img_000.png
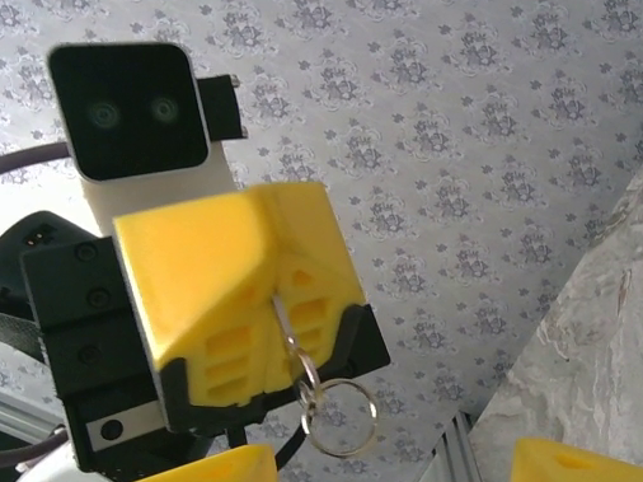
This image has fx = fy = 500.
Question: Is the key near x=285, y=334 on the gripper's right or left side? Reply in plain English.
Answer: Hmm, left.

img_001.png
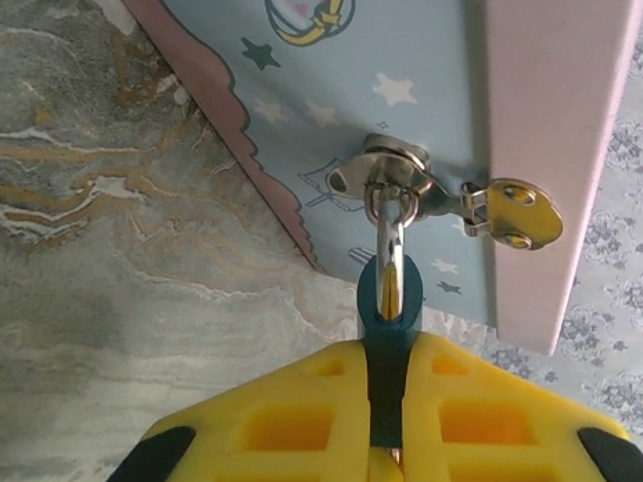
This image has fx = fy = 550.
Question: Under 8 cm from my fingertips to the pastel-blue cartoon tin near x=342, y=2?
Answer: Yes.

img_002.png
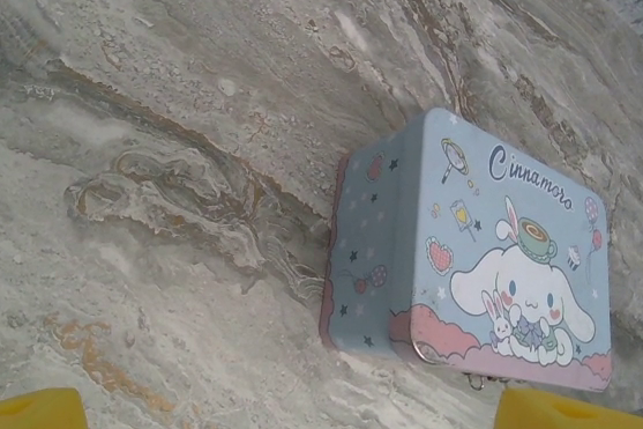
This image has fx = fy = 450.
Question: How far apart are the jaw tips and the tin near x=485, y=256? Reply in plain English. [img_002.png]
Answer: Looks like 17.6 cm.

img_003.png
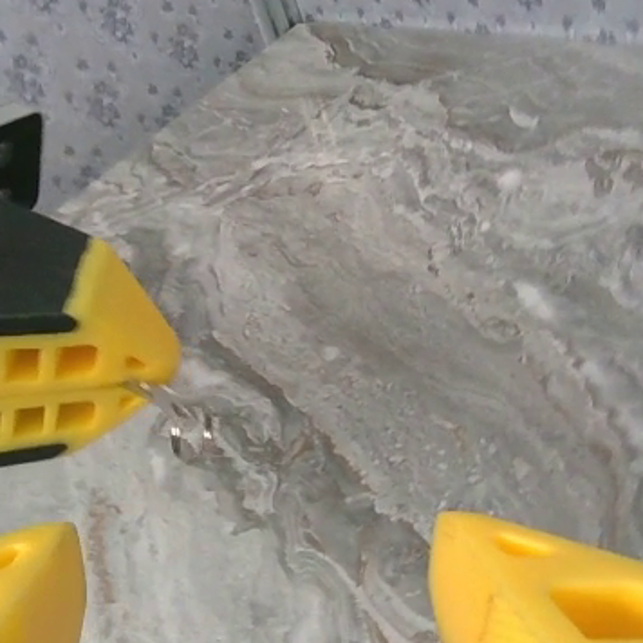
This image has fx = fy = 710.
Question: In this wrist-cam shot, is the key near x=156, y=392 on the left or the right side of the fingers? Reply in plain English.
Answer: Left, I think.

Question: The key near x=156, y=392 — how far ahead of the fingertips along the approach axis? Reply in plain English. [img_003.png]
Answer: 9.1 cm in the pointing direction.

